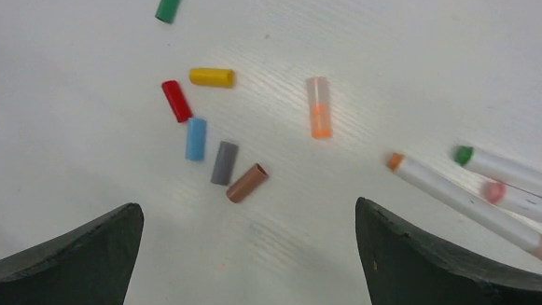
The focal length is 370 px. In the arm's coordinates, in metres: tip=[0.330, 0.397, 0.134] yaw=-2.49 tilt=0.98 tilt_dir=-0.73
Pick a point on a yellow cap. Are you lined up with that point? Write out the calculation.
Yellow cap: at (201, 76)
Going straight down, the gripper lands at: (295, 201)
Gap right in the picture ≈ -0.064 m
Gap up in the picture ≈ 0.089 m
Picture right, in the arm's axes = (cos(yaw), sin(yaw)) = (cos(-2.49), sin(-2.49)) = (-0.795, -0.606)
Picture up, in the arm's axes = (-sin(yaw), cos(yaw)) = (0.606, -0.795)
Move = gap right * picture right + gap up * picture up = -0.064 * (-0.795, -0.606) + 0.089 * (0.606, -0.795) = (0.105, -0.032) m
Target = tip + move = (0.330, 0.397) + (0.105, -0.032) = (0.435, 0.365) m
Distance to move = sqrt(0.105^2 + (-0.032)^2) = 0.110 m
Lined up (within 0.02 m)? 0.110 >= 0.02, so no
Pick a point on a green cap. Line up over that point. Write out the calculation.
Green cap: at (465, 152)
Going straight down, the gripper lands at: (295, 201)
Gap right in the picture ≈ 0.103 m
Gap up in the picture ≈ 0.028 m
Picture right, in the arm's axes = (cos(yaw), sin(yaw)) = (cos(-2.49), sin(-2.49)) = (-0.795, -0.606)
Picture up, in the arm's axes = (-sin(yaw), cos(yaw)) = (0.606, -0.795)
Move = gap right * picture right + gap up * picture up = 0.103 * (-0.795, -0.606) + 0.028 * (0.606, -0.795) = (-0.065, -0.085) m
Target = tip + move = (0.330, 0.397) + (-0.065, -0.085) = (0.265, 0.312) m
Distance to move = sqrt((-0.065)^2 + (-0.085)^2) = 0.107 m
Lined up to begin with (within 0.02 m)? 0.107 >= 0.02, so no
